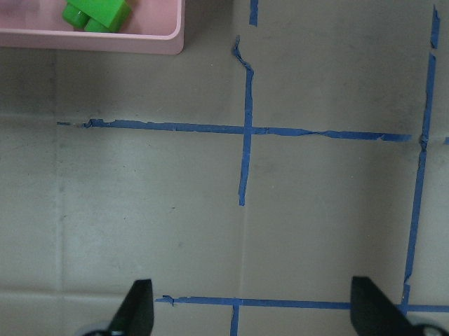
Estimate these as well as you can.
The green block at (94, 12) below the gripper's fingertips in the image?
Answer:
no
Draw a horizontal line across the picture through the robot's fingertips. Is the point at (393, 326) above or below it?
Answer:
below
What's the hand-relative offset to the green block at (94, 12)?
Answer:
left by 0.167 meters, up by 0.215 meters, forward by 0.245 meters
